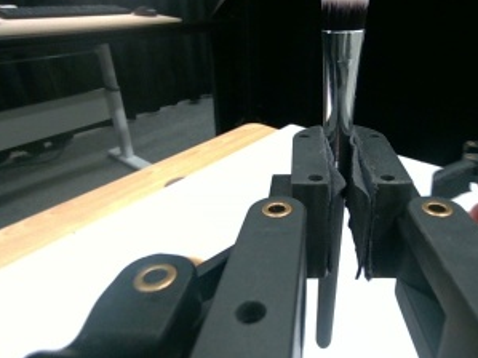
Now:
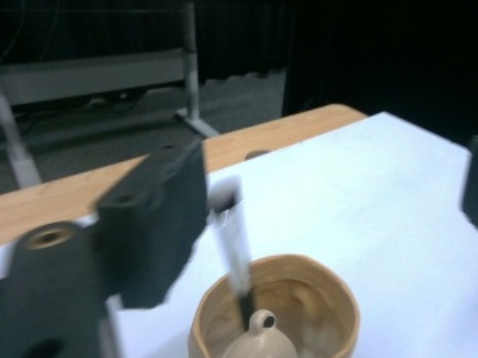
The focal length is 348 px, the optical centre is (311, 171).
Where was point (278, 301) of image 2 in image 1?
hidden
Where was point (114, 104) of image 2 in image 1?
[38, 155]
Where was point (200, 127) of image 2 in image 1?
[136, 163]
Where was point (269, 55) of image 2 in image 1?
[197, 81]
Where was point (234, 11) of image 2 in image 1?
[153, 44]
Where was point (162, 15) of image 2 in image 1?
[76, 57]
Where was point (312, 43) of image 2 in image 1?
[232, 67]
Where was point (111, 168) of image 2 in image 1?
[32, 219]
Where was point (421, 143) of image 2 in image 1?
hidden
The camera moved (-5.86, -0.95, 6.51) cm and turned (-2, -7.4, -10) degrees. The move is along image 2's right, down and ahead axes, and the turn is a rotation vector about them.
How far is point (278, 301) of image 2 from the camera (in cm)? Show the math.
Same point in image 1: hidden, so can't triangulate
Depth by eye ≈ 20.3 cm
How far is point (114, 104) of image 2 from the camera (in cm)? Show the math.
Same point in image 1: (38, 155)
Lens distortion: small
With the camera's turn undone = (38, 155) rotated by (2, 7.4, 10) degrees = (110, 105)
Shift in x = 110 - 114 = -4 px, too small to triangulate
Depth by eye ≈ 190.1 cm
